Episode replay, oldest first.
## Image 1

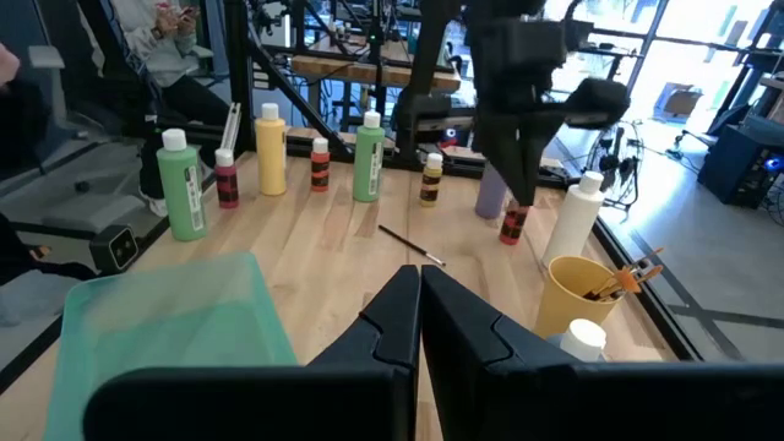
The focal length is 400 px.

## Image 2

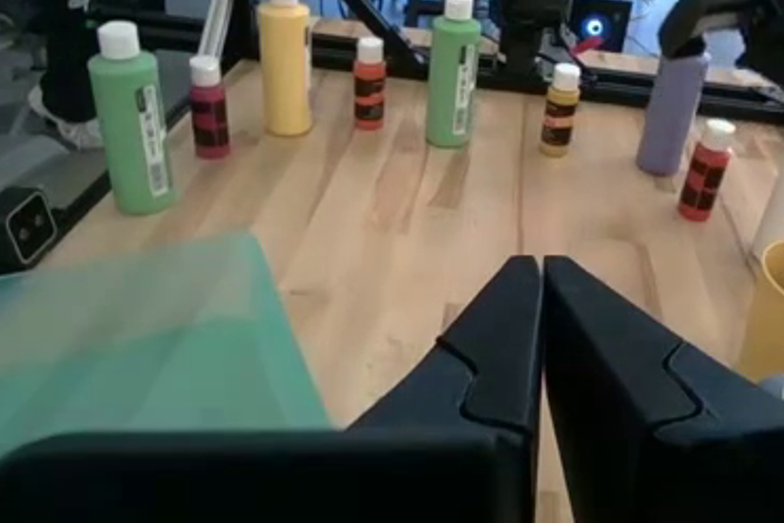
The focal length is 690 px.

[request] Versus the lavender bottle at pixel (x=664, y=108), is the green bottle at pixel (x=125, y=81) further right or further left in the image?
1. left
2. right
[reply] 1
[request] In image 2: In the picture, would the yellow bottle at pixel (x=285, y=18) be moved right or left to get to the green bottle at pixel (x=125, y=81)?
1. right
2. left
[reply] 2
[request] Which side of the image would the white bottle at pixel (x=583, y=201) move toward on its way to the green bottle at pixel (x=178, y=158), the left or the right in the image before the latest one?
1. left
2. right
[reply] 1
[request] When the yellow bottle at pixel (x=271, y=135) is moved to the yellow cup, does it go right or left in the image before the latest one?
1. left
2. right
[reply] 2
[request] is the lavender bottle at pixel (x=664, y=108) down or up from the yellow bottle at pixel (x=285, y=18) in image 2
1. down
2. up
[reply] 1
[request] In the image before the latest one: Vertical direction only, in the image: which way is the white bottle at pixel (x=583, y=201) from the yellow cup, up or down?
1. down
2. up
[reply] 2
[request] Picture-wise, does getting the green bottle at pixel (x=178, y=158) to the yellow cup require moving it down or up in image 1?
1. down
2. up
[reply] 1
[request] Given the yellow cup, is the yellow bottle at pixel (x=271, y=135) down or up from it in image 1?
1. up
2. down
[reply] 1
